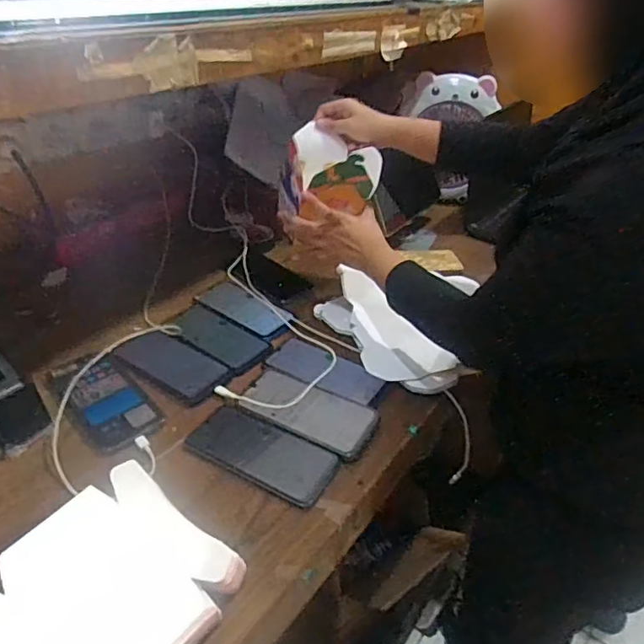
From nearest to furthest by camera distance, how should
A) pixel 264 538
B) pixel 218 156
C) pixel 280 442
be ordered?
pixel 264 538, pixel 280 442, pixel 218 156

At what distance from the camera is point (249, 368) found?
724mm

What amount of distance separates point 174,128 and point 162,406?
0.52m

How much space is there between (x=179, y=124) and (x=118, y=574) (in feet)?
2.38

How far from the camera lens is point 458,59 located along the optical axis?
3.591 feet

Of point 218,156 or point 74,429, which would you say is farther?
point 218,156

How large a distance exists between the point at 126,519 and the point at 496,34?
107.5 centimetres

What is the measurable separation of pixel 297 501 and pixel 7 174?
0.66 meters

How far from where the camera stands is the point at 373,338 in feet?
2.55

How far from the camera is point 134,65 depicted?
0.56 meters

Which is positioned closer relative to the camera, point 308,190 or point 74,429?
point 74,429

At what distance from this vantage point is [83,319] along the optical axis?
88.5cm

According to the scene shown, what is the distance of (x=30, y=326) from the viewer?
84.0 cm

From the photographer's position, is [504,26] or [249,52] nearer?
[249,52]

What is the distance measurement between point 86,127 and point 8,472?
56.8cm

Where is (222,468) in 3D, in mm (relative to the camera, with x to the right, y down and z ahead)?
(-108, 159, 602)

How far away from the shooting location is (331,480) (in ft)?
1.95

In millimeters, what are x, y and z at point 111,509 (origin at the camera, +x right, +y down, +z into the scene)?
(-199, 178, 531)

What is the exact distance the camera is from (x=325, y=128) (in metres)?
0.78

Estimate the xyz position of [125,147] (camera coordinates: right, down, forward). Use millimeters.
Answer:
(-330, -293, 917)

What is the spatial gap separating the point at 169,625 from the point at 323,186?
1.716 ft

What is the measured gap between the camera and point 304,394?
679 mm

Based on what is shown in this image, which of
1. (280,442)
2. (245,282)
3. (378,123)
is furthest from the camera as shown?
(245,282)
